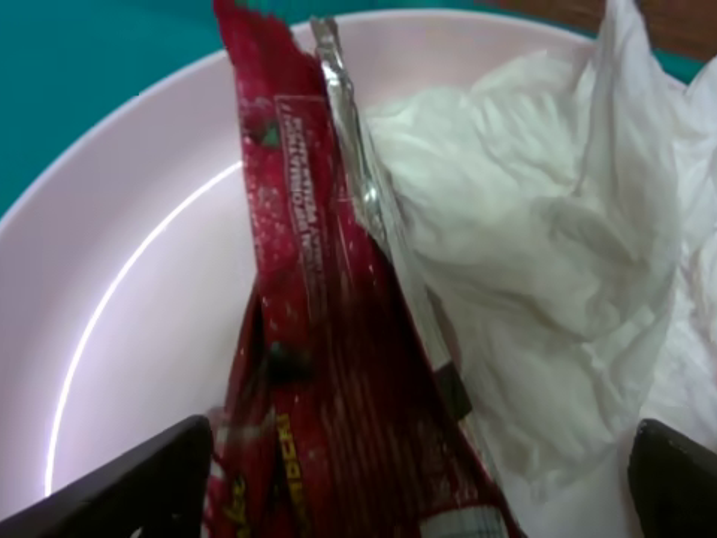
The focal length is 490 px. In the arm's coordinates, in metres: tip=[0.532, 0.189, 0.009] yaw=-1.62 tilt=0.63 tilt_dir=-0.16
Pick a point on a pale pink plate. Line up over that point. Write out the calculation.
Pale pink plate: at (112, 284)
Where the gripper would land: (420, 444)
Error right in the image ~ -0.065 m
Error up in the image ~ 0.032 m
Image right, in the arm's axes = (cos(yaw), sin(yaw)) = (cos(-1.62), sin(-1.62)) = (-0.049, -0.999)
Image up, in the arm's axes = (-sin(yaw), cos(yaw)) = (0.999, -0.049)
Move = error right * image right + error up * image up = -0.065 * (-0.049, -0.999) + 0.032 * (0.999, -0.049) = (0.035, 0.063) m
Target = tip + move = (0.532, 0.189) + (0.035, 0.063) = (0.567, 0.252) m
Distance to move = sqrt(0.035**2 + 0.063**2) = 0.072 m
Lined up before the move (within 0.02 m)? 0.072 >= 0.02, so no
